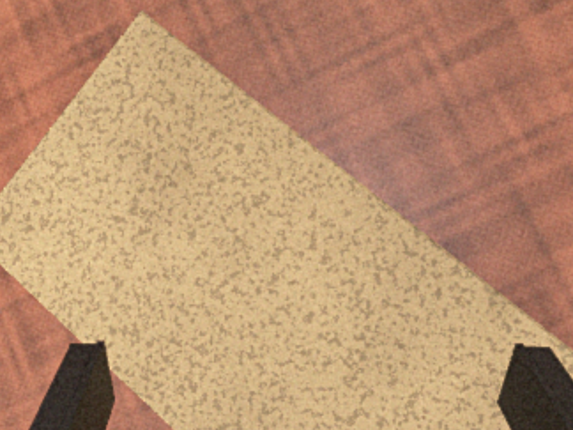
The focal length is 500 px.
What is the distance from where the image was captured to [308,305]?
5.22 inches

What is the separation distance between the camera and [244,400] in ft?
0.439

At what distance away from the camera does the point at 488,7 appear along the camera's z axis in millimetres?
166

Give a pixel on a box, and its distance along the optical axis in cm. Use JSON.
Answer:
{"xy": [275, 315], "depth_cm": 13.3}

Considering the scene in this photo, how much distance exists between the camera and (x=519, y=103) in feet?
0.537

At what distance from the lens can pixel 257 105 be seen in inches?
5.35
